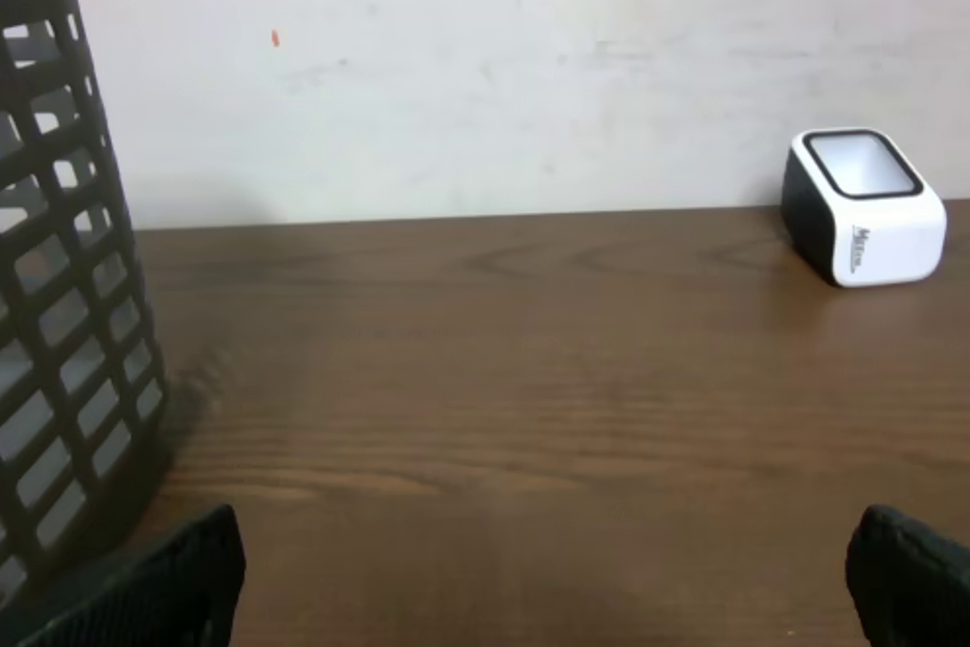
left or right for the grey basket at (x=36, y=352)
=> left
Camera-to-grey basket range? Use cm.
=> 22.5 cm
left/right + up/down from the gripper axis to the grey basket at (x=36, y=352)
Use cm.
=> left by 18.1 cm, down by 3.9 cm
